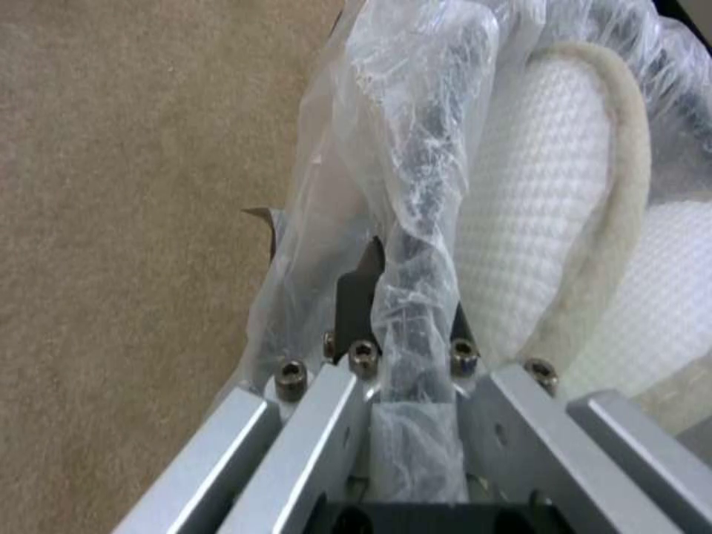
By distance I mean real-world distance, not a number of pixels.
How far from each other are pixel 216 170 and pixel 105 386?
0.623ft

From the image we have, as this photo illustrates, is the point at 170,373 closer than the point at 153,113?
Yes

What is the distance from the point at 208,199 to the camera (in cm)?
38.0

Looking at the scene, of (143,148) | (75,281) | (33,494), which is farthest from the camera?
(143,148)

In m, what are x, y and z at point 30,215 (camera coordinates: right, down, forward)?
(-0.282, -0.035, 0.308)

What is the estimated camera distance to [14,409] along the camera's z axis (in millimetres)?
272

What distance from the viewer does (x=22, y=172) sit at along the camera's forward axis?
1.032ft

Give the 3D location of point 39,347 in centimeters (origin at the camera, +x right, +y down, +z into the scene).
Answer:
(-25.6, 4.7, 28.8)

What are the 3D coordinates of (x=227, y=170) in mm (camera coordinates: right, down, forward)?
(-142, -82, 398)

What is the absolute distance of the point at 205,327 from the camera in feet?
1.136

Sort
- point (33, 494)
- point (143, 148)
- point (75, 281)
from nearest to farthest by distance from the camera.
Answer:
1. point (33, 494)
2. point (75, 281)
3. point (143, 148)

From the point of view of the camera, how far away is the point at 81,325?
30.4 cm

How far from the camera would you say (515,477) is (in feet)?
0.276

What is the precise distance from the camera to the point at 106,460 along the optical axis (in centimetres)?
28.8

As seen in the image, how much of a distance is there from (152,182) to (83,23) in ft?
0.489

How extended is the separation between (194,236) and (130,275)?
64mm

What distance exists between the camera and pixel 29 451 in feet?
0.884

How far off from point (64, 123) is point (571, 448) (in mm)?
438

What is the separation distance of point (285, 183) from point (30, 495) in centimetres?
30.2

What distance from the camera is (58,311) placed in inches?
11.79

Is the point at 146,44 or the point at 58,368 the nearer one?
the point at 58,368

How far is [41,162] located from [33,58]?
0.085m
